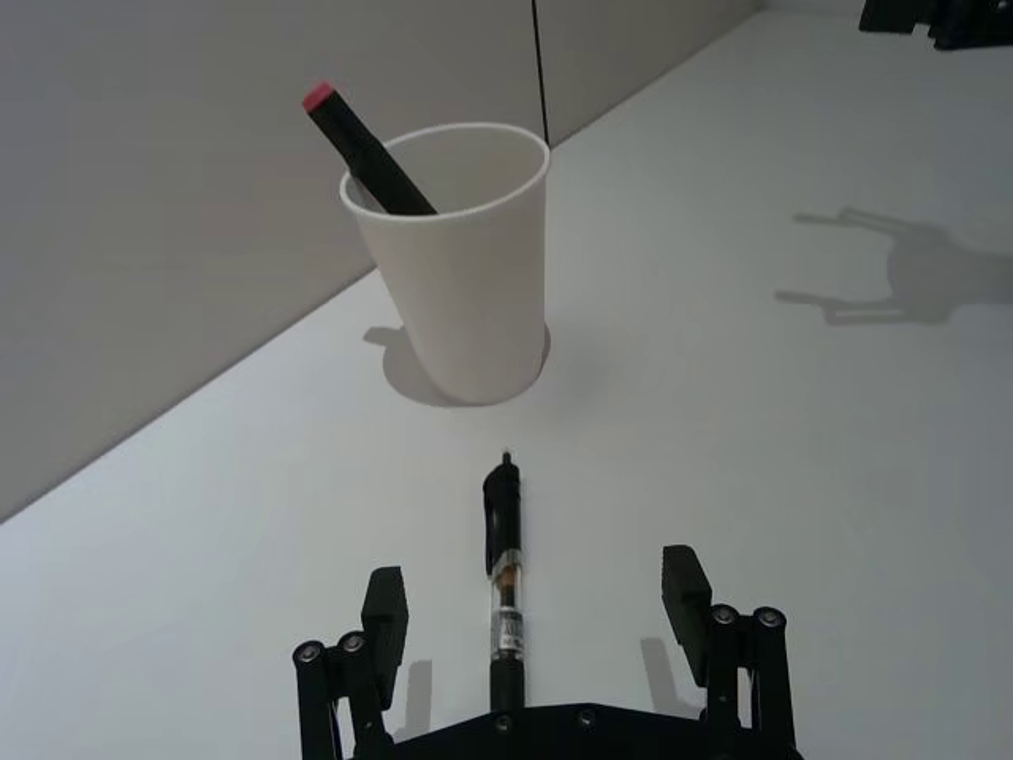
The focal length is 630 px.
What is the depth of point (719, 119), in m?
0.542
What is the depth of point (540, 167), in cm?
27.2
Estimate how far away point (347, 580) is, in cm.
25.8
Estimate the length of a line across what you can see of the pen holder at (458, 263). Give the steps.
Actual size ≈ 12.8 cm
Opposite edges: (437, 387), (446, 124)
Size in pixels = √((446 - 437)² + (387 - 124)²) = 263 px
